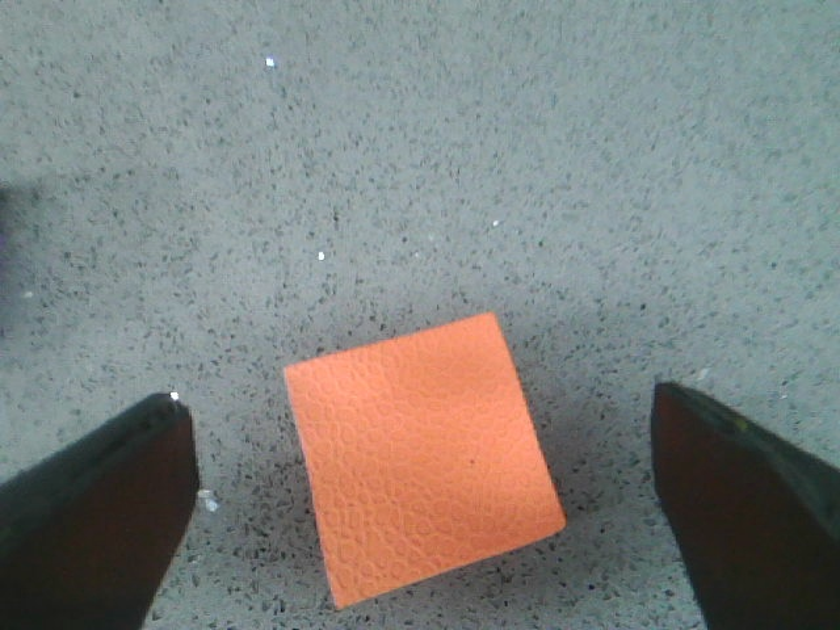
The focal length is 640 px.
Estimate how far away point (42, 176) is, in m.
0.262
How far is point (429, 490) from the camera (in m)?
0.157
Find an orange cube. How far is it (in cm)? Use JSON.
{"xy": [429, 478], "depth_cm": 15.8}
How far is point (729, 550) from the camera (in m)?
0.087
